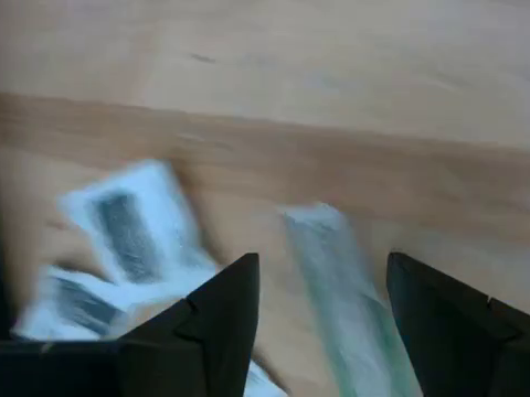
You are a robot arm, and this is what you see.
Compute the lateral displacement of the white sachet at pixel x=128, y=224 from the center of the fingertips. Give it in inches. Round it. 3in left.
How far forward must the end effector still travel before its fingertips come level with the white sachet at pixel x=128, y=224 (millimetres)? About 24mm.
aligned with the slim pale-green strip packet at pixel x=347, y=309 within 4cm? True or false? True.
